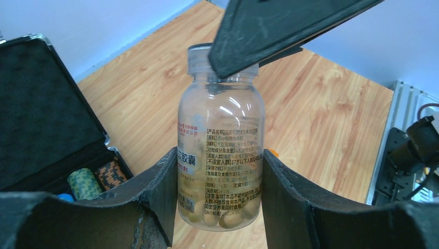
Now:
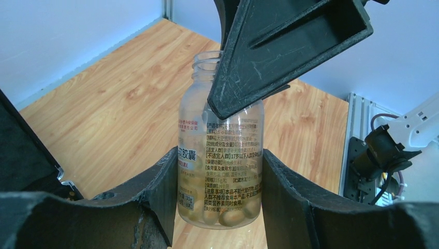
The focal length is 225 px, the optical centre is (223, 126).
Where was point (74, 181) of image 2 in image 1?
[118, 147]
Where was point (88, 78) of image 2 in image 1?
[131, 57]
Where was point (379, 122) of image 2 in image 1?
[427, 113]
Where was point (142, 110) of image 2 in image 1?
[178, 88]
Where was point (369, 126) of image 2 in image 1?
[415, 117]
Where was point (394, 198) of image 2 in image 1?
[433, 195]
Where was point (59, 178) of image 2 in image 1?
[106, 143]
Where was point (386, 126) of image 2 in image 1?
[431, 118]
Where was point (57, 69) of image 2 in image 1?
[106, 47]
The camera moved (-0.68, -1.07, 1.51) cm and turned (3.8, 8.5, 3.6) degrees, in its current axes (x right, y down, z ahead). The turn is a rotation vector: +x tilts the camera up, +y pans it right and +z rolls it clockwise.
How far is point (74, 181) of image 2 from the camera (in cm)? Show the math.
In image 1: (118, 147)
Lens distortion: small
Corrected for the turn = (118, 147) rotated by (-3.8, -8.5, -3.6) degrees = (75, 173)
Parallax in y = 173 − 181 = -8 px, too small to triangulate
Estimated depth ≈ 41.4 cm
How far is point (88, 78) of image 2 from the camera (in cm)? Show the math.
In image 1: (131, 57)
Lens distortion: small
Corrected for the turn = (131, 57) rotated by (-3.8, -8.5, -3.6) degrees = (87, 76)
Parallax in y = 76 − 78 = -2 px, too small to triangulate
Estimated depth ≈ 56.8 cm
